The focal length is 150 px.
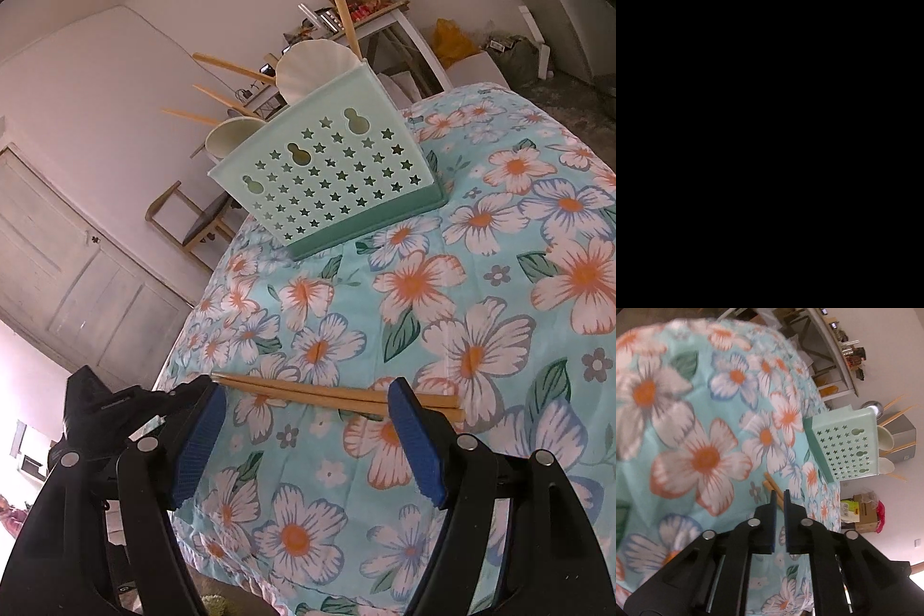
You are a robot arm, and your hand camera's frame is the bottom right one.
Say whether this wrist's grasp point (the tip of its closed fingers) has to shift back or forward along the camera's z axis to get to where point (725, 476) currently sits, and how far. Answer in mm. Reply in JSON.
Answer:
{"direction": "back", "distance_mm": 23}

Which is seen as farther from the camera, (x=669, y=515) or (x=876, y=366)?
(x=876, y=366)

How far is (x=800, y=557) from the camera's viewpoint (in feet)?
0.581

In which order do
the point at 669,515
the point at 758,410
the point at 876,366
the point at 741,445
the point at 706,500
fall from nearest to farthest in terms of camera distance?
1. the point at 669,515
2. the point at 706,500
3. the point at 741,445
4. the point at 758,410
5. the point at 876,366

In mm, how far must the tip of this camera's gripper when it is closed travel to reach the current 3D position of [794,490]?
70

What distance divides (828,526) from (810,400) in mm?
330

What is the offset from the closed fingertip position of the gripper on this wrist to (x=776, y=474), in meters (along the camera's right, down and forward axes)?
(-0.002, -0.018, 0.034)

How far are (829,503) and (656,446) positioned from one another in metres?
0.368

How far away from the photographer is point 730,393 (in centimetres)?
12.2

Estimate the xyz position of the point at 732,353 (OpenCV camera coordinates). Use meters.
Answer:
(-0.044, -0.120, 0.125)

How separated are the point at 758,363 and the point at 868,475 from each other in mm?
338

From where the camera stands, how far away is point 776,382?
7.29 inches

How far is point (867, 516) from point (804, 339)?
94.79 inches

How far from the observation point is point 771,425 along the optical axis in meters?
0.174

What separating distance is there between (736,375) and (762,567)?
195mm

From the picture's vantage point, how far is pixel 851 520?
1.324 metres

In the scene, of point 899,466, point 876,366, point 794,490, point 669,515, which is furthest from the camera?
point 899,466

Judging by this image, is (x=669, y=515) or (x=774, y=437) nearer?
(x=669, y=515)

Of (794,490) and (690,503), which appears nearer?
(690,503)

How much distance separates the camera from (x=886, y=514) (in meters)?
1.382

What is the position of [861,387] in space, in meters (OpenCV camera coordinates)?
(1.406, -1.172, 1.714)

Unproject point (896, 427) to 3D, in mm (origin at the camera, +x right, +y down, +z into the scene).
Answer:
(1854, -497, 1494)

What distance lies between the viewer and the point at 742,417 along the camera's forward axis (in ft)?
0.435

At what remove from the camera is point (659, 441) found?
68 mm

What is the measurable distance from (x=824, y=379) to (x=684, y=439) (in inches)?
86.60

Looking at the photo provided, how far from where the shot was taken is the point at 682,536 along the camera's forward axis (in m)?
0.070

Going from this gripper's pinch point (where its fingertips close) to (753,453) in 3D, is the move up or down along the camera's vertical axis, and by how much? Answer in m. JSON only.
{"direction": "up", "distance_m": 0.040}
